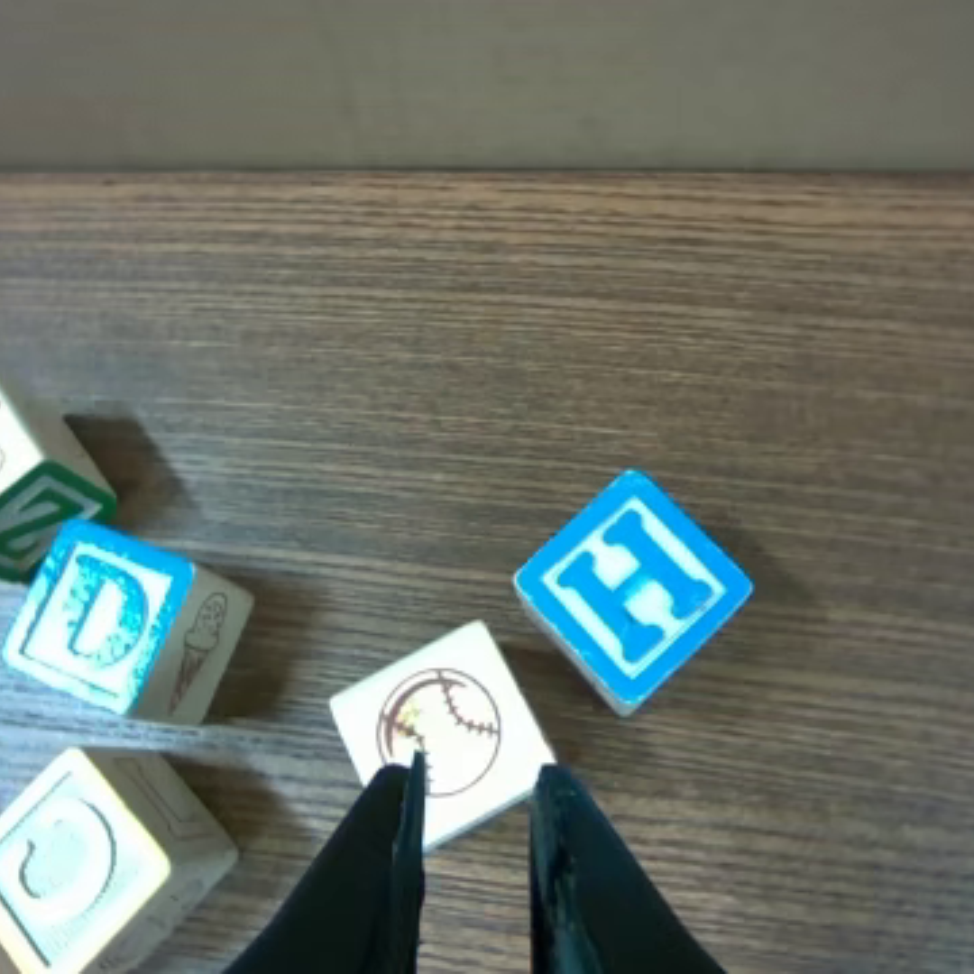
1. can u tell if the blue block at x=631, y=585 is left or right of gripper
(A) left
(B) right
(B)
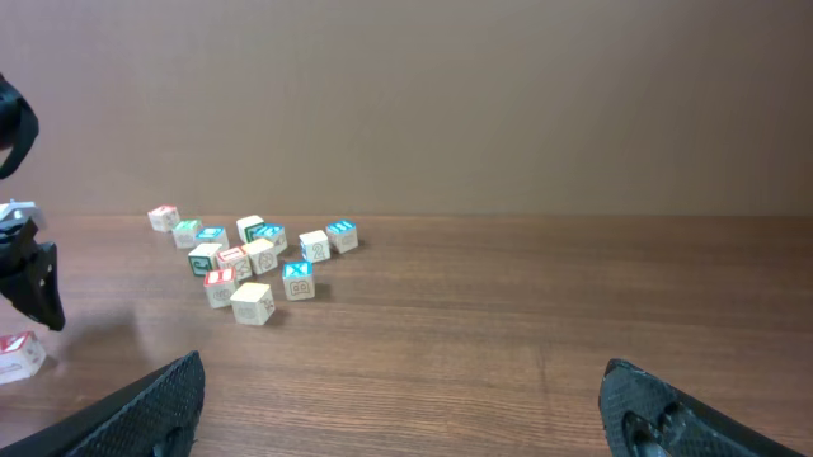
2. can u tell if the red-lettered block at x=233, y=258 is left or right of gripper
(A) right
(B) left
(B)
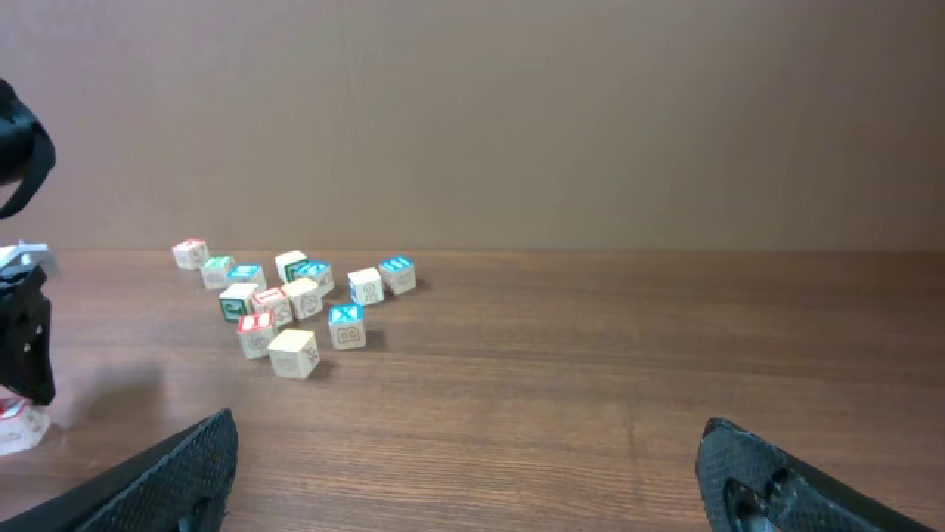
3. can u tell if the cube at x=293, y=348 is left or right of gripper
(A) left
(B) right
(A)
